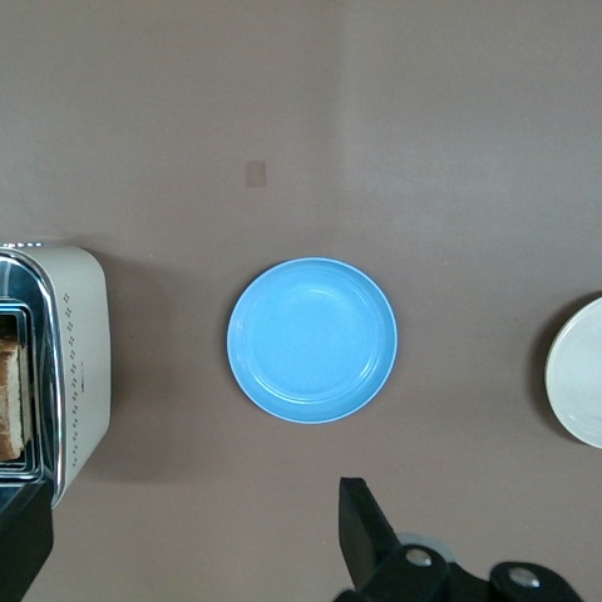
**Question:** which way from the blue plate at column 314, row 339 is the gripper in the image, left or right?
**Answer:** left

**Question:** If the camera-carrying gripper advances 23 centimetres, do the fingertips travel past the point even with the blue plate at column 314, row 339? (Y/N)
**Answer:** N.

